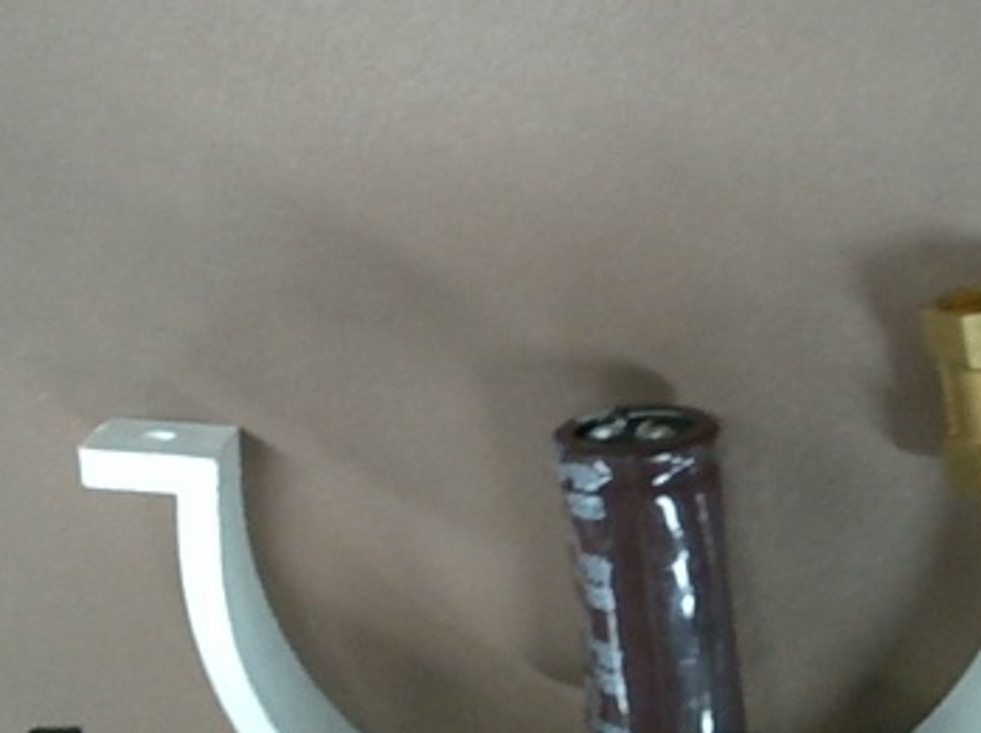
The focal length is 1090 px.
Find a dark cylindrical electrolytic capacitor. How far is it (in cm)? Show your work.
Position in the image: (636, 467)
Endpoints: (583, 598), (725, 585)
Span in pixels = √((725 - 583)² + (598 - 585)²) = 143 px
Actual span ≈ 2.5 cm
Depth = focal length × actual span / span in pixels = 1090 × 2.5 / 143 = 19.1 cm
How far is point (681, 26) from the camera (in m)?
0.189
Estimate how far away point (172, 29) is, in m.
0.198
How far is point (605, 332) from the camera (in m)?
0.203
